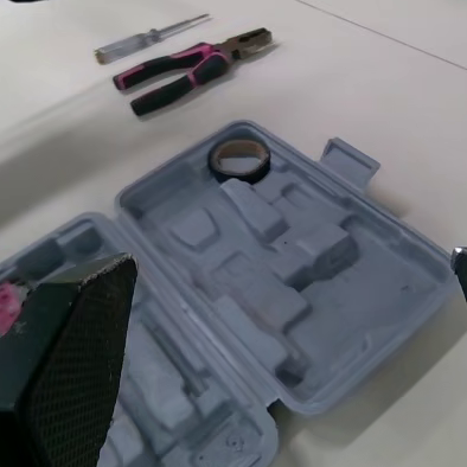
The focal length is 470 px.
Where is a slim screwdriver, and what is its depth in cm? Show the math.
Pixel: (148, 40)
Opposite edges: (96, 58), (209, 15)
Apparent size = √((209 - 96)² + (58 - 15)²) = 121 px
Real size ≈ 13.2 cm
Distance = focal length · real size / apparent size = 470 · 13.2 / 121 = 51.3 cm
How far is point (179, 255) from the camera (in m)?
0.295
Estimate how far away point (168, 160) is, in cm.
33.5
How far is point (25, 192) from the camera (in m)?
0.366
